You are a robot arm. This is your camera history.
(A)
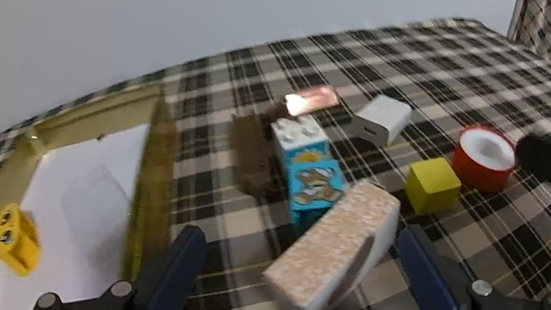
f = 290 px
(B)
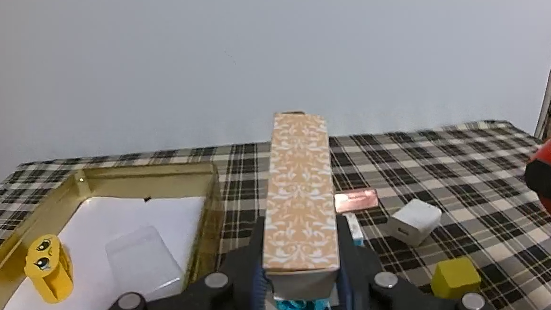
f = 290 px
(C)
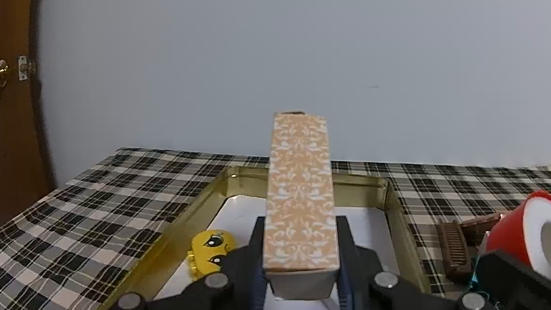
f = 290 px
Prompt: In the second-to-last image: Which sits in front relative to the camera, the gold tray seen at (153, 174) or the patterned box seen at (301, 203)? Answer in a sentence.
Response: Of the gold tray seen at (153, 174) and the patterned box seen at (301, 203), the lower depth value goes to the patterned box.

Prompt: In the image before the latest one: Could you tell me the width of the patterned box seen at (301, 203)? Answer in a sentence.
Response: The width of the patterned box seen at (301, 203) is 24mm.

